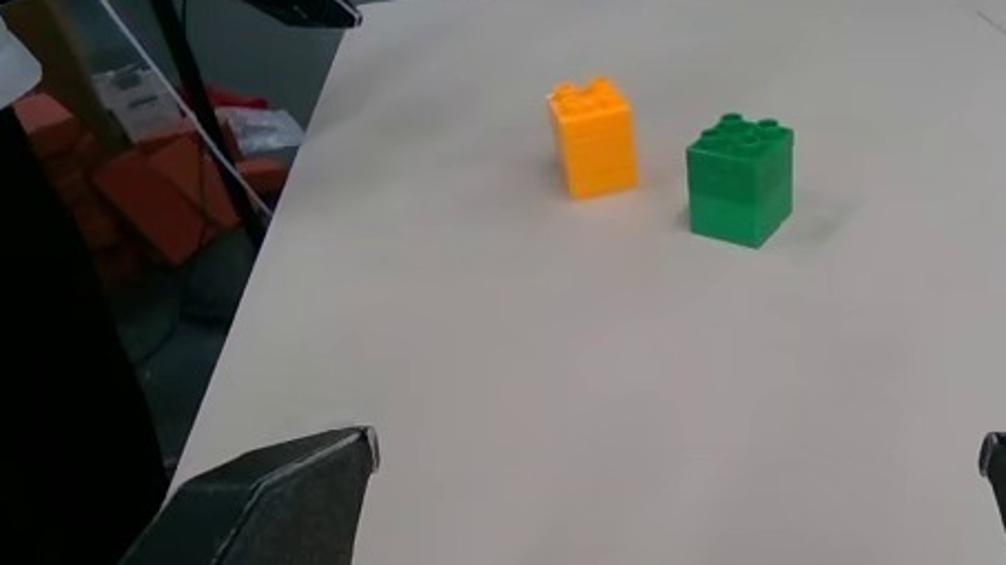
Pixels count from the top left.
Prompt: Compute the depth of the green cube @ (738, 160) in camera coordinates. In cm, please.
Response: It's about 31.7 cm away.

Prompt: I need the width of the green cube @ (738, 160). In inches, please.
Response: Around 1.5 in, I'd say.

